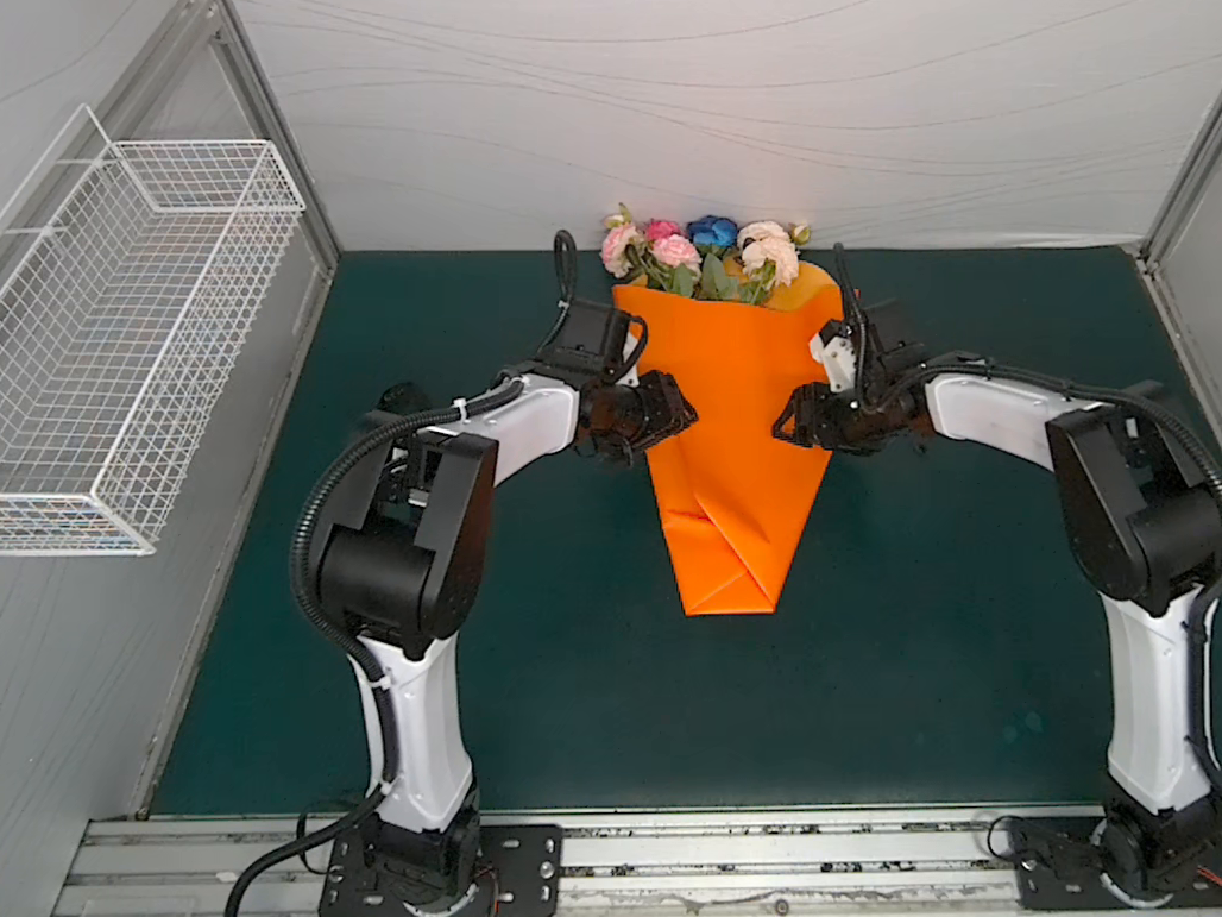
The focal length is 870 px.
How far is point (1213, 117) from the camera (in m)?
1.099
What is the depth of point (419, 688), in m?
0.567
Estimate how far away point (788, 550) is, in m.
0.941
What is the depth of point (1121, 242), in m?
1.279
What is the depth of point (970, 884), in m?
0.747
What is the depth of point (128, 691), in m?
0.834
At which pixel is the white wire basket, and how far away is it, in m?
(64, 391), 0.696 m
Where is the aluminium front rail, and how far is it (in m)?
(124, 874), 0.763 m
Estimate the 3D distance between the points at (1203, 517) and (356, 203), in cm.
107.8
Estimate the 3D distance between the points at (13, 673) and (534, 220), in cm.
74.5
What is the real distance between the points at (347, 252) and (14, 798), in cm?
73.0
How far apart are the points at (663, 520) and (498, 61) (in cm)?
57.0
